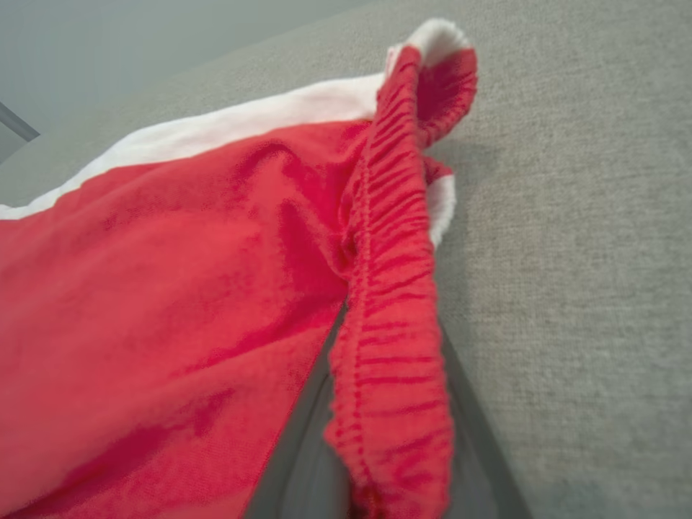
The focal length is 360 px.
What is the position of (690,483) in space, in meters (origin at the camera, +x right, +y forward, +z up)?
(0.062, 0.057, -0.041)

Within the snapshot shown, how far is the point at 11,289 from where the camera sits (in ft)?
0.516

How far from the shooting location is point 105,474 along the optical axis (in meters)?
0.096

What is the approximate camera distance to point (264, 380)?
0.299 feet

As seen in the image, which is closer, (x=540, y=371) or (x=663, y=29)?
(x=540, y=371)

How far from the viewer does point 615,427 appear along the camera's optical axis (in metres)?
0.066

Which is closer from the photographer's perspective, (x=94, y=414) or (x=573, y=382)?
(x=573, y=382)

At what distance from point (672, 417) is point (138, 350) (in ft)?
0.439

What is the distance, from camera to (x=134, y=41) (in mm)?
650

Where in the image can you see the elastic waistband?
(387, 302)

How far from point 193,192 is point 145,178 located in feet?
0.078

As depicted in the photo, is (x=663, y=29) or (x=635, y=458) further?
(x=663, y=29)

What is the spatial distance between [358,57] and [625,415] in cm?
19.0

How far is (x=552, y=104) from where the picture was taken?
113 millimetres

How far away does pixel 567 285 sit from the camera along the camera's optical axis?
82 millimetres

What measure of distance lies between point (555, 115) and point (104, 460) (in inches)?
6.53

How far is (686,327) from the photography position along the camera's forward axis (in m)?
0.068

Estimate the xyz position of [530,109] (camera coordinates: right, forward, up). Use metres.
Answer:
(0.063, 0.115, 0.051)
